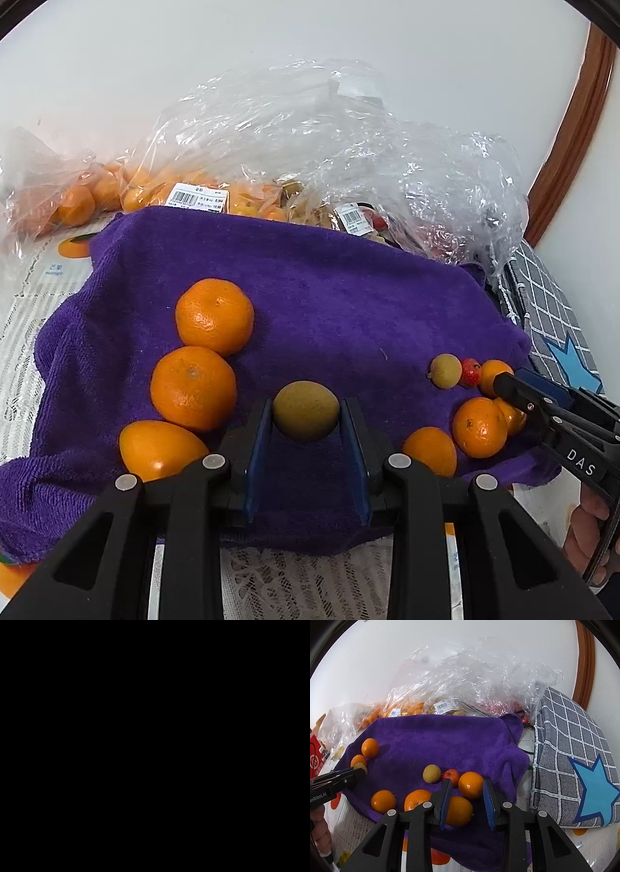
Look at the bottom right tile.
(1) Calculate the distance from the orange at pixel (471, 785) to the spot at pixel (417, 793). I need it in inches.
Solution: 2 in
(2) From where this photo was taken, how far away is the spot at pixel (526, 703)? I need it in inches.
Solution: 8 in
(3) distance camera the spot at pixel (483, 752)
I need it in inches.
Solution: 7 in
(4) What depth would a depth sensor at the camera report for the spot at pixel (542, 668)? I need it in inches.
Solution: 7 in
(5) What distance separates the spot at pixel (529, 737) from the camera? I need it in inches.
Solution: 9 in
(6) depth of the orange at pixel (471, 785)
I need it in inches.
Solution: 5 in
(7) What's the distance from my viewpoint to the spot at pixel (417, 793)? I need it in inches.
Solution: 5 in
